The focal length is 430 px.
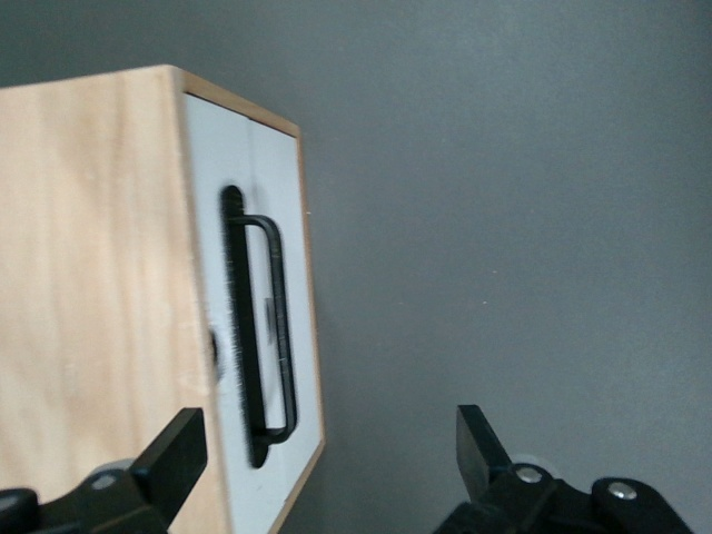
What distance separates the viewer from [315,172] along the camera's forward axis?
0.443 metres

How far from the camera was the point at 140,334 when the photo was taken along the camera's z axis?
262 millimetres

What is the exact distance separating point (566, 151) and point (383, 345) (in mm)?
256

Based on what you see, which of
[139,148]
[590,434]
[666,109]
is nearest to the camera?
[139,148]

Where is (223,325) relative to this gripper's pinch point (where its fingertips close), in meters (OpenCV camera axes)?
(-0.078, -0.027, 0.116)

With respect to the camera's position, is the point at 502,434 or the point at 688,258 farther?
the point at 502,434

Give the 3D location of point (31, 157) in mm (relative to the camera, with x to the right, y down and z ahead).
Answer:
(-200, -70, 260)

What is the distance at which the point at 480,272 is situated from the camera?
0.422m

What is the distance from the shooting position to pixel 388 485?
0.477 meters

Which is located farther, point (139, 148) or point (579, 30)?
point (579, 30)

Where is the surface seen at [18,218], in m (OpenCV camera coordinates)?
(-0.215, -0.034, 0.269)

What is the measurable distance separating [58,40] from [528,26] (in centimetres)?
50.4

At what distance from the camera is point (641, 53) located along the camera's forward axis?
1.200 feet

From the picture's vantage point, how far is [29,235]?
269 mm

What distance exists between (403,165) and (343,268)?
0.121 meters

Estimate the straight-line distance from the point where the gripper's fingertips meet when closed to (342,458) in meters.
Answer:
0.353

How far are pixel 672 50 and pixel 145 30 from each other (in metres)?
0.509

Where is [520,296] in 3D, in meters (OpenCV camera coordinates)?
(0.156, 0.024, 0.417)

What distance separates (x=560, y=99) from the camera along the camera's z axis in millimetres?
384

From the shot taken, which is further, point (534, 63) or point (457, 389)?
point (457, 389)

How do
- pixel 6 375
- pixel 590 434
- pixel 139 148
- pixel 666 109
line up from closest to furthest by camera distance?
1. pixel 139 148
2. pixel 6 375
3. pixel 666 109
4. pixel 590 434

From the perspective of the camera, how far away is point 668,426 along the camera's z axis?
0.405m

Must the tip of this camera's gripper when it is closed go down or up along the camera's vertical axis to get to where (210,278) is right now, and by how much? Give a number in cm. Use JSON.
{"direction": "up", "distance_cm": 5.8}

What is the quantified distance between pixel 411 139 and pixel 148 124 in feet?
0.816

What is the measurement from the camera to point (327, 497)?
49.5cm

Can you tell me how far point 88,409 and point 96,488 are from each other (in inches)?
8.46

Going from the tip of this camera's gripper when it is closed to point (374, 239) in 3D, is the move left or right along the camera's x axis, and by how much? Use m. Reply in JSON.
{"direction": "right", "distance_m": 0.025}
